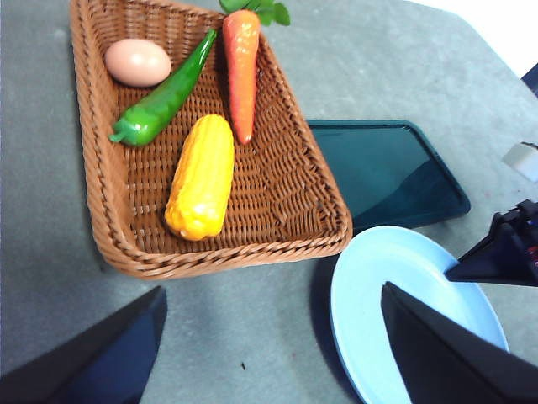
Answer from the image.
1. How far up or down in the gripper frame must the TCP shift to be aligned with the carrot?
up by 0.060 metres
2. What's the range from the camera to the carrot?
about 0.400 metres
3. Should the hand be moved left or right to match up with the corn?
left
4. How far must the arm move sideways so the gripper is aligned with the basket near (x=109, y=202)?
left by 0.107 metres
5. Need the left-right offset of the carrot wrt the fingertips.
left by 0.036 metres
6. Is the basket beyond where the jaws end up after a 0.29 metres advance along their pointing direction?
nope
